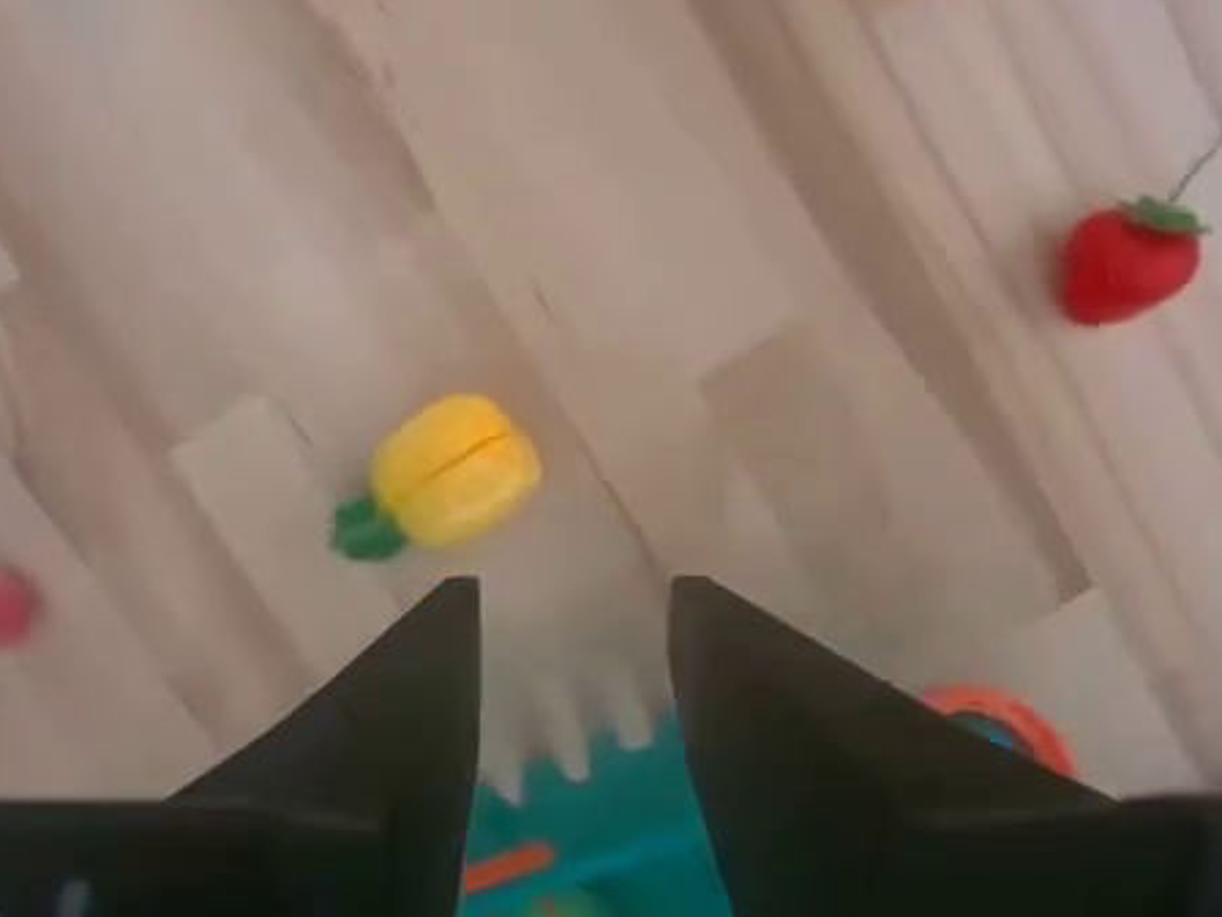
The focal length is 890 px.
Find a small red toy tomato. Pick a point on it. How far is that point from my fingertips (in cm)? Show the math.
Where the fingertips would meet: pixel (588, 603), depth ≈ 10.9 cm
Small red toy tomato: pixel (1130, 255), depth ≈ 29.3 cm
Ahead = object depth - fingertip depth = 29.3 - 10.9 = 18.4 cm
Right of the fingertips ≈ 20.0 cm
Down from the fingertips ≈ -8.5 cm
Distance = √(ahead² + right² + down²) = √(18.4² + 20.0² + (-8.5)²) = 28.5 cm
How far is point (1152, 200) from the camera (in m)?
0.301
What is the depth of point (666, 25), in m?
0.308
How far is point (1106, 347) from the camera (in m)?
0.329
